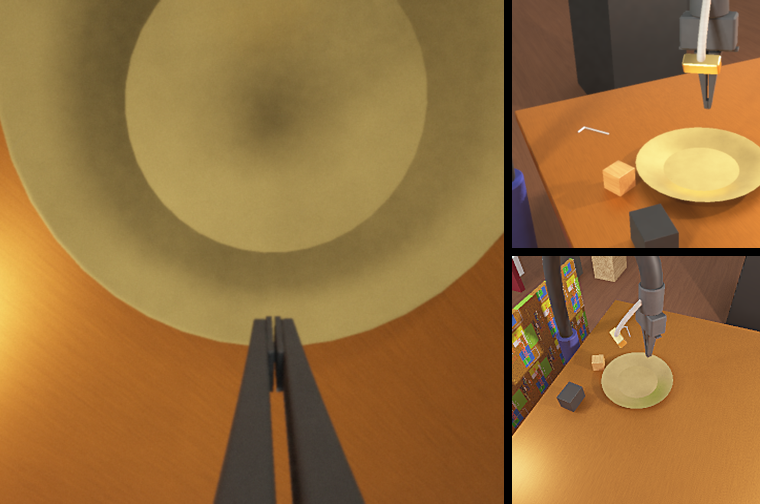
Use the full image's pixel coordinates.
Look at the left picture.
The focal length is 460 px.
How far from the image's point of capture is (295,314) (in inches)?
10.83

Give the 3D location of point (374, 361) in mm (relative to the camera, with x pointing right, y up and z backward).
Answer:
(84, -75, -313)

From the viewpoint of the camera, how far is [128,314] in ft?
0.98

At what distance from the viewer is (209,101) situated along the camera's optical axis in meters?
0.23

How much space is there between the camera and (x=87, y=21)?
0.21 m

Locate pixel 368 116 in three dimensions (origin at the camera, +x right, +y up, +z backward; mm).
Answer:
(59, 69, -231)

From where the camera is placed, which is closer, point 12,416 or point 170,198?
point 170,198

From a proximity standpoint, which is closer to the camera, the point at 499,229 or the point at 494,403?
the point at 499,229

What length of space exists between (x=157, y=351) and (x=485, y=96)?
0.24m

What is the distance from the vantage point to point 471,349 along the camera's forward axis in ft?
1.00

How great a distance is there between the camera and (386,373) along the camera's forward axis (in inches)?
12.50

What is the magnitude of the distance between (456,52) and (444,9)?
0.02 meters

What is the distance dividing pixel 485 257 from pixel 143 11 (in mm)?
230

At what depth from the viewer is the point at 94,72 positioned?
21.9 centimetres

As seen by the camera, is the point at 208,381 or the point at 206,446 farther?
the point at 206,446

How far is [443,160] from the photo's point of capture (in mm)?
237

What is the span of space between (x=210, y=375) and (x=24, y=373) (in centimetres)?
13.3
